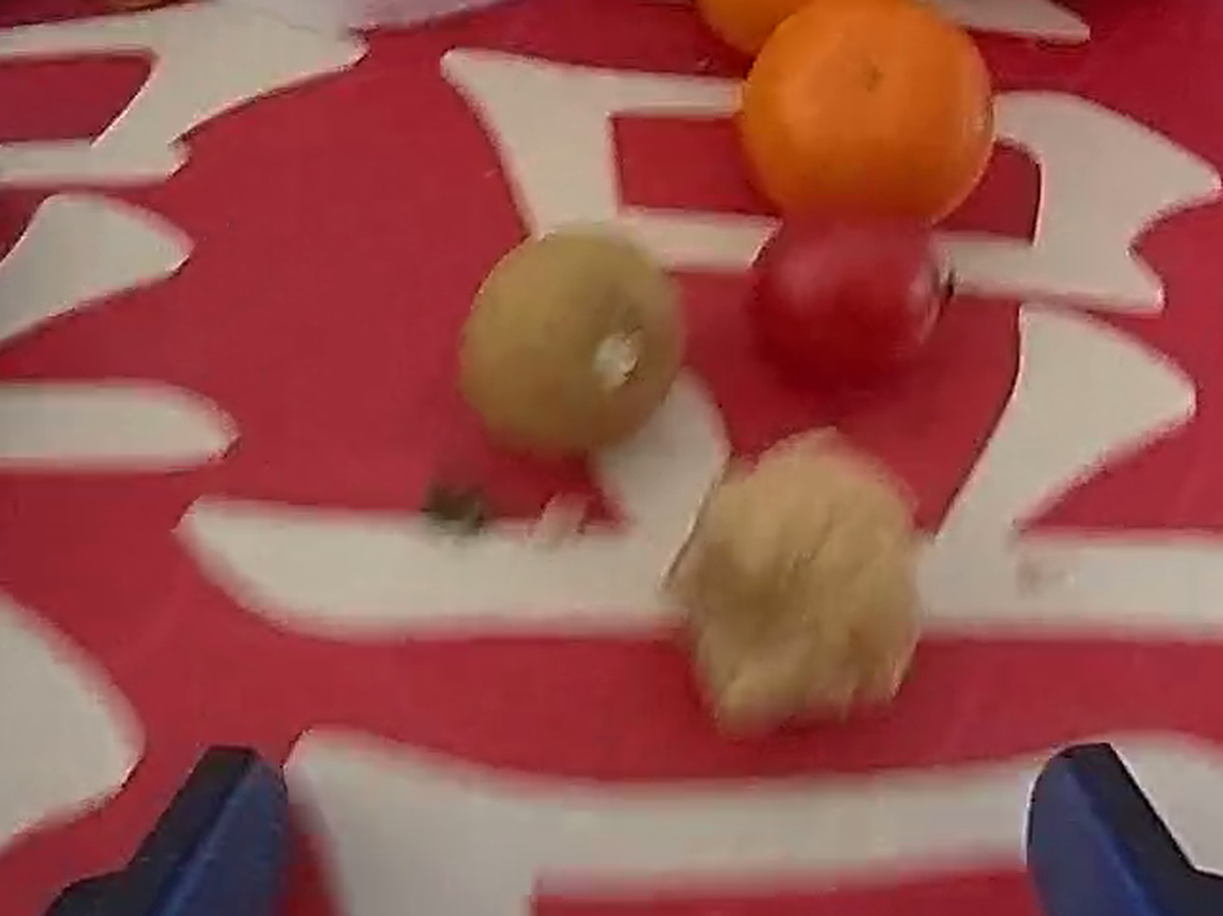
The kiwi at column 572, row 339 appears at a camera distance of 5.0in.
For the red tomato at column 848, row 298, the width is 1.0in.
The true width of the kiwi at column 572, row 339 is 1.0in.
